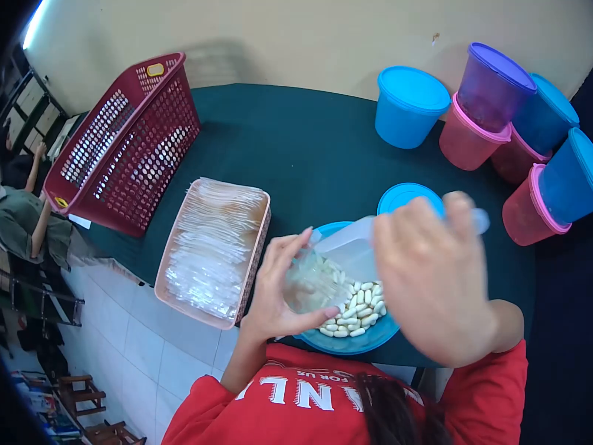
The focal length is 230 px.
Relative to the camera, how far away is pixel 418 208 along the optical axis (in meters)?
0.126

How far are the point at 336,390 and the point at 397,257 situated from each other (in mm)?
194

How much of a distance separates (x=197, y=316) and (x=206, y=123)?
612 millimetres

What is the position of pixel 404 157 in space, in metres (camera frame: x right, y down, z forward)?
(0.383, -0.233, 0.722)

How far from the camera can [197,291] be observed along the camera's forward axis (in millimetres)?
469

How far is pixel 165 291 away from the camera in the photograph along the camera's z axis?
478 millimetres

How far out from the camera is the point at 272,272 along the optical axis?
0.223 meters

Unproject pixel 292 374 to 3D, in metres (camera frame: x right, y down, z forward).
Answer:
(-0.009, 0.183, 0.230)

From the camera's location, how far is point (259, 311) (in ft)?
0.754

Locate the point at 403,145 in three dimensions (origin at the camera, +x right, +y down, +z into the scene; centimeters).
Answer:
(32.0, -23.4, 60.6)

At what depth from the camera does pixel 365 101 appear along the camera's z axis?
2.331 ft

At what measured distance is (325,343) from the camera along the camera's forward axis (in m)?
0.378

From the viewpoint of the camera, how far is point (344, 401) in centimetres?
18.7

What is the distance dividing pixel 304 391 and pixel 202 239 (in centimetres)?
38.3

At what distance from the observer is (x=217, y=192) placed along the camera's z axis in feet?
1.644
